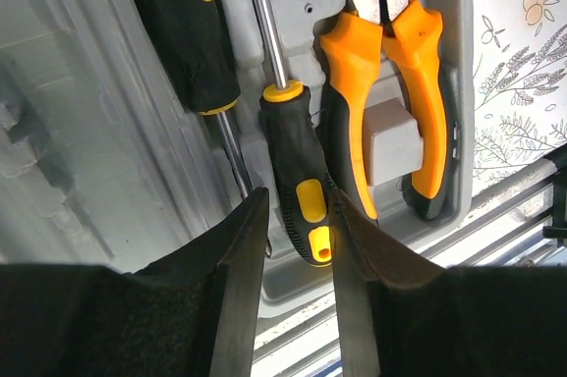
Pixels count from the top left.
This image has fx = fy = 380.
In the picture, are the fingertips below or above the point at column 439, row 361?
above
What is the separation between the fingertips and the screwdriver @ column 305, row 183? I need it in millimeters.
7
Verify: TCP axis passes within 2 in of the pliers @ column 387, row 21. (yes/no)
no
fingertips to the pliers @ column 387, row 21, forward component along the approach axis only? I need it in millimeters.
40
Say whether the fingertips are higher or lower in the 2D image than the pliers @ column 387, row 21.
lower
